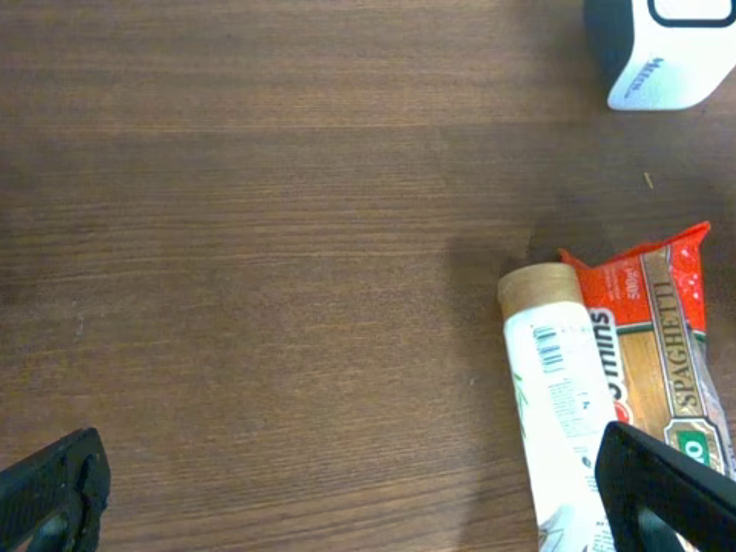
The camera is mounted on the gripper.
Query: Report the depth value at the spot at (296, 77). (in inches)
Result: About 15.2 inches
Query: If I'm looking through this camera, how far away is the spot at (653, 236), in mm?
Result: About 369 millimetres
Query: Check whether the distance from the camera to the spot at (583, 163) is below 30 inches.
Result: Yes
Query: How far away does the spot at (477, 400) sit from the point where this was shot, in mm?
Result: About 310 millimetres
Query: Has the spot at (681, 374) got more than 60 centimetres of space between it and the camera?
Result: No
